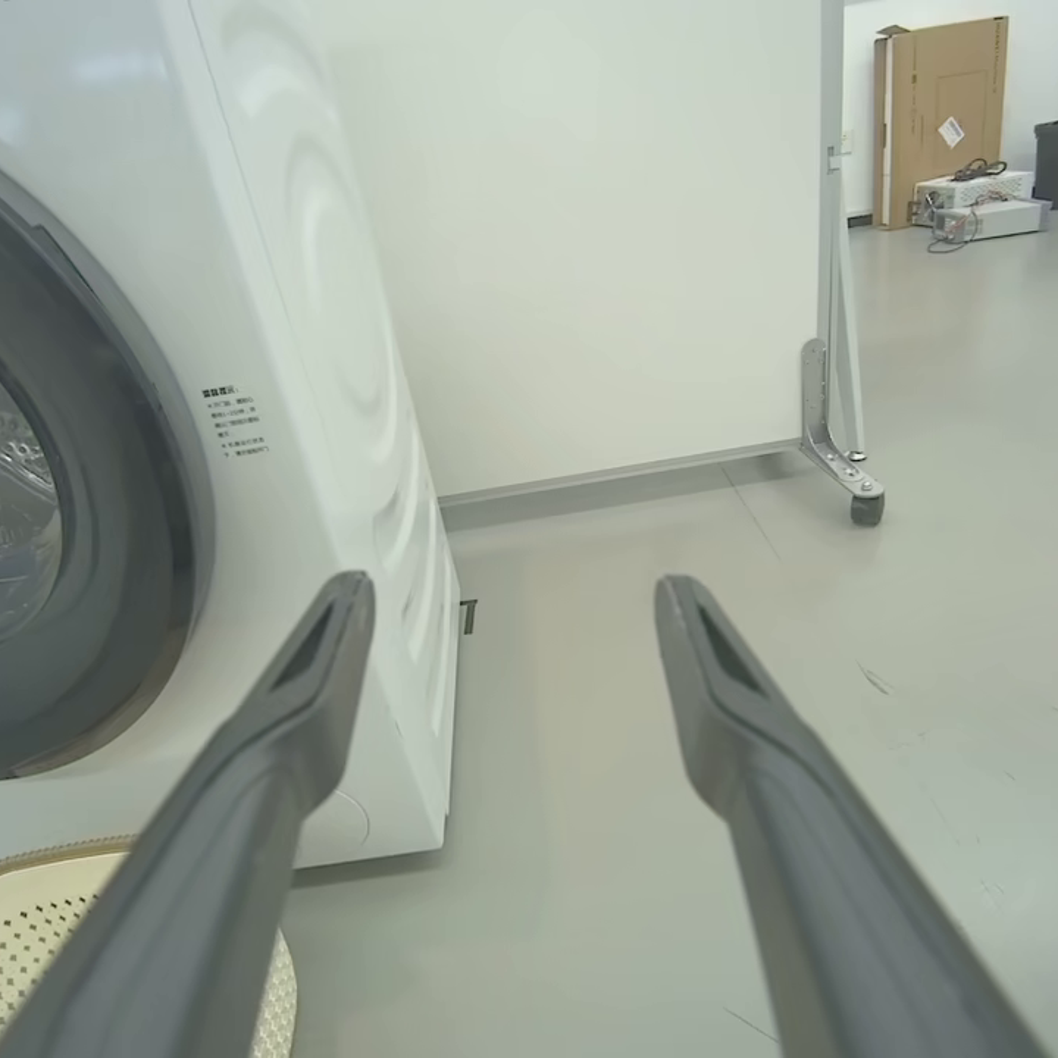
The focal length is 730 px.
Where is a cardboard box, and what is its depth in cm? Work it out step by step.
Position in the image: (939, 68)
Edges: (875, 122), (1001, 124)
Apparent span = sqrt((1001 - 875)**2 + (124 - 122)**2) = 126 px
Actual span ~ 45.3 cm
Depth = focal length * actual span / apparent span = 730 * 45.3 / 126 = 262.5 cm
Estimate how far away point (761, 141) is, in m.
0.859
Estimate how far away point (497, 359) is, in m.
1.000
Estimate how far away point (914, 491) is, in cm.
102.2
